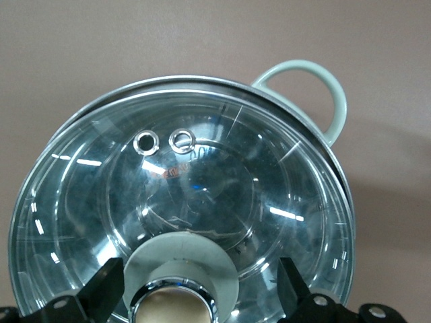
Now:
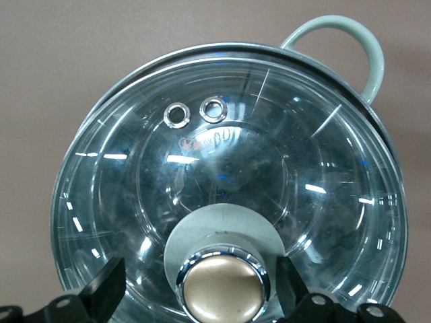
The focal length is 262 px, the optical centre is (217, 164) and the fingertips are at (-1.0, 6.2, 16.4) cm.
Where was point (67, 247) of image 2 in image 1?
[24, 249]
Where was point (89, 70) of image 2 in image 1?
[68, 73]
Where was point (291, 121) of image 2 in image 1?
[264, 146]
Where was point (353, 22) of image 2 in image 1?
[322, 69]
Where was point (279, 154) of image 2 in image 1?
[249, 176]
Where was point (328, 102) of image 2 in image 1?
[292, 142]
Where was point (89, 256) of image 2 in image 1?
[47, 260]
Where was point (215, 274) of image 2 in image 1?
[167, 304]
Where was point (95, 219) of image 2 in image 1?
[58, 223]
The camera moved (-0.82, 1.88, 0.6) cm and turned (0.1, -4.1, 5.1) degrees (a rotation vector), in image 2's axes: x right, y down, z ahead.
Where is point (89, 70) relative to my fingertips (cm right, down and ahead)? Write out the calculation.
Match in image 1: (68, 73)
Lens distortion: small
Corrected for the turn = (68, 73) rotated by (-0.1, 4.1, -5.1) degrees = (85, 89)
Parallax in y = 89 - 70 = 19 px
Pixels from centre = 89 - 164 = -75 px
Depth = (focal length · move down - pixels from centre · move ahead) / parallax = (262 · 1.88 - (-75) · 0.6) / 19 = (492.56 - (-45)) / 19 = 537.56 / 19 = 28.3 cm
Right of the camera = (x - centre x) · depth / focal length = (89 - 217) · 28.3 / 262 = -13.8 cm
Down from the camera = (y - centre y) · depth / focal length = (70 - 164) · 28.3 / 262 = -10.2 cm
Offset = (right, down, depth) - fingertips = (-13.8, -10.2, 28.3) - (-1.0, 6.2, 16.4) = (-12.8, -16.4, 11.9) cm
Between the fingers? no
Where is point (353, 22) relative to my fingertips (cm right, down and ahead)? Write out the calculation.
Match in image 1: (322, 69)
Lens distortion: small
Corrected for the turn = (322, 69) rotated by (-0.1, 4.1, -5.1) degrees = (335, 57)
Parallax in y = 57 - 22 = 35 px
Pixels from centre = 57 - 164 = -107 px
Depth = (focal length · move down - pixels from centre · move ahead) / parallax = (262 · 1.88 - (-107) · 0.6) / 35 = (492.56 - (-64.2)) / 35 = 556.76 / 35 = 15.9 cm
Right of the camera ≈ 8.4 cm
Down from the camera ≈ -8.7 cm
Offset = (right, down, depth) - fingertips = (8.4, -8.7, 15.9) - (-1.0, 6.2, 16.4) = (9.4, -14.9, -0.5) cm
Between the fingers? no
